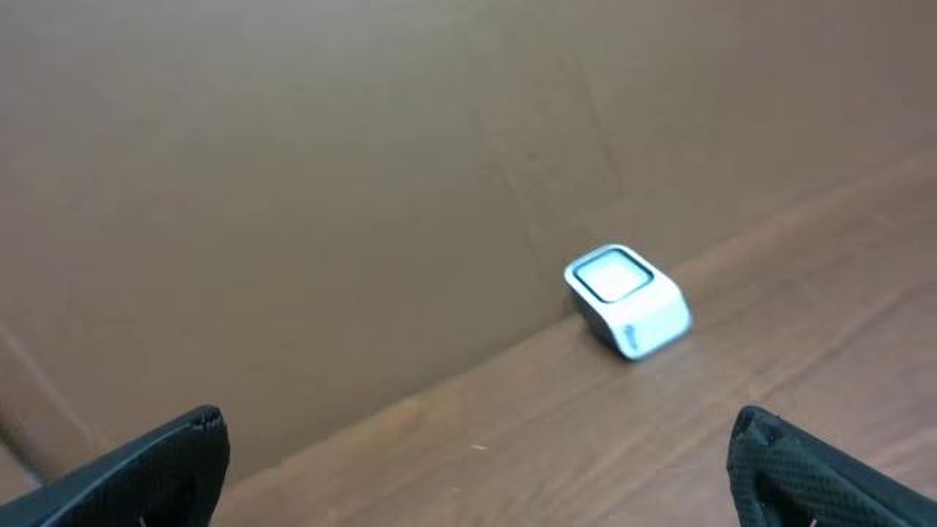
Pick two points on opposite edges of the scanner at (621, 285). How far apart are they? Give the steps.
Real size ≈ 14.1 cm
Edges: (601, 248), (657, 349)
Size in pixels = √((657 − 601)² + (349 − 248)²) = 115 px
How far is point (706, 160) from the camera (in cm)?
65.9
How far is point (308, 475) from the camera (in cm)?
58.9
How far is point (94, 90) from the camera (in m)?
0.535
